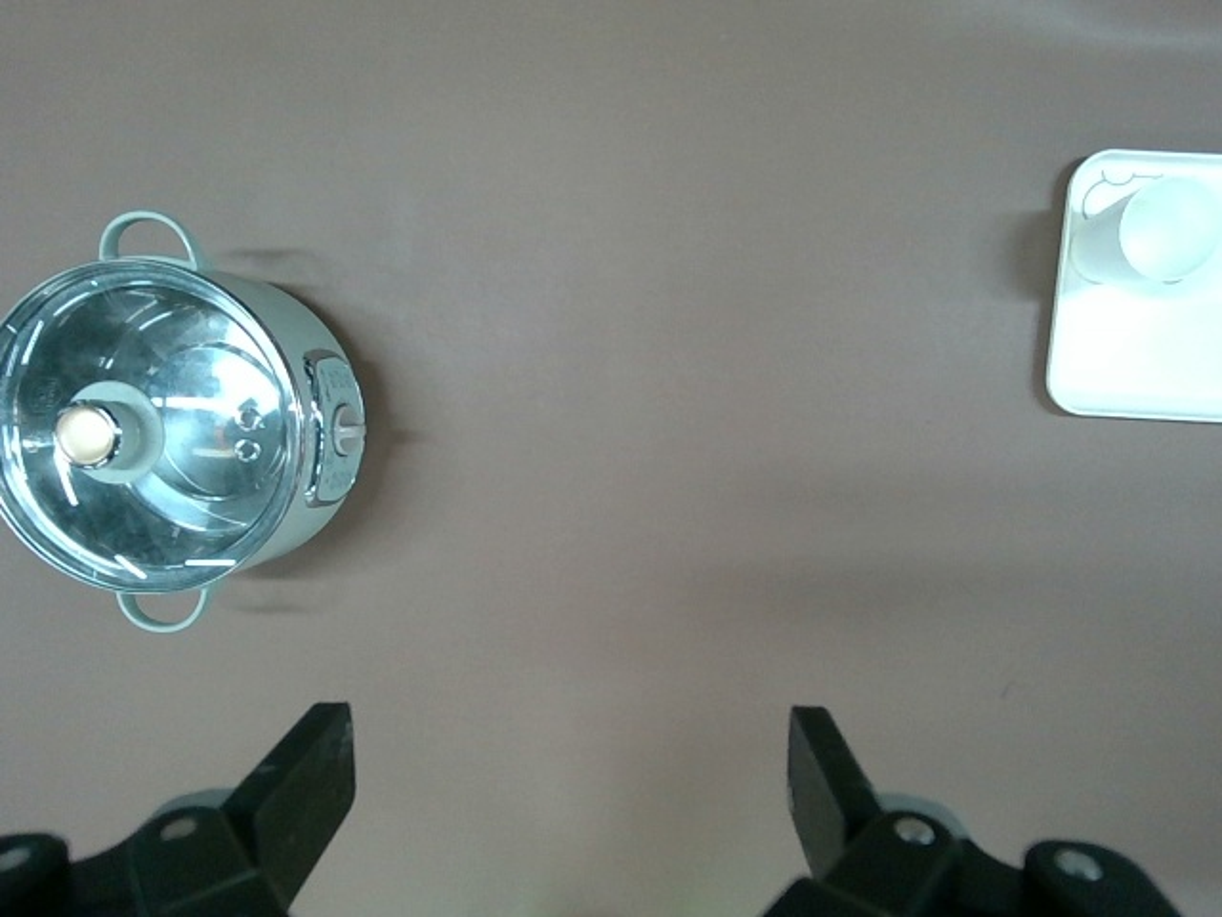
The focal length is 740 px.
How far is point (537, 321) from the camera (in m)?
0.643
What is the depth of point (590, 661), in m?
0.676
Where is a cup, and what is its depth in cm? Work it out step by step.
Position in the image: (1159, 234)
Edge pixels: (1144, 185), (1148, 278)
Span in the image = √((1148 − 1144)² + (278 − 185)²) = 93 px
Actual span ≈ 7.0 cm
Distance from the camera = focal length × actual span ÷ span in the image = 740 × 7.0 ÷ 93 = 55.7 cm
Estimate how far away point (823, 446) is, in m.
0.650
